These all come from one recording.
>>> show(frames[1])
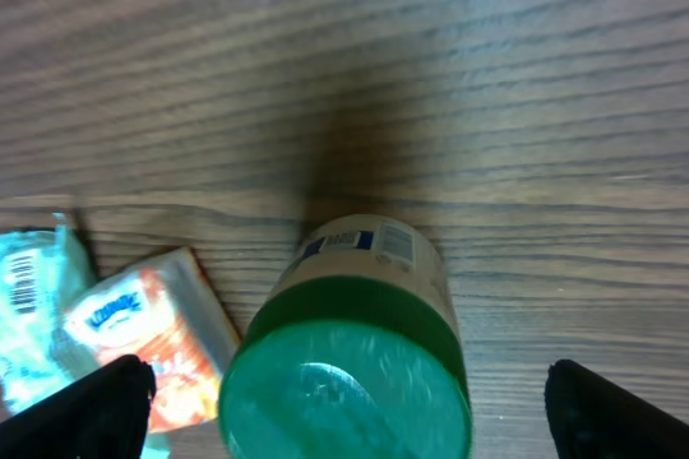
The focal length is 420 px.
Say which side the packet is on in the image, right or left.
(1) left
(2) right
1
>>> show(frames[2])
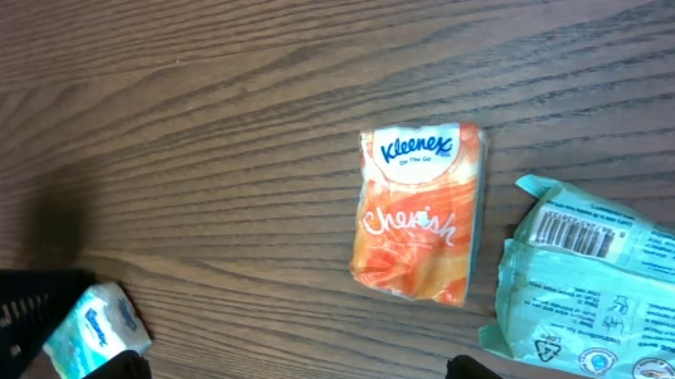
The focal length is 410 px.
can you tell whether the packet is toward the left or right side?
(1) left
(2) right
1
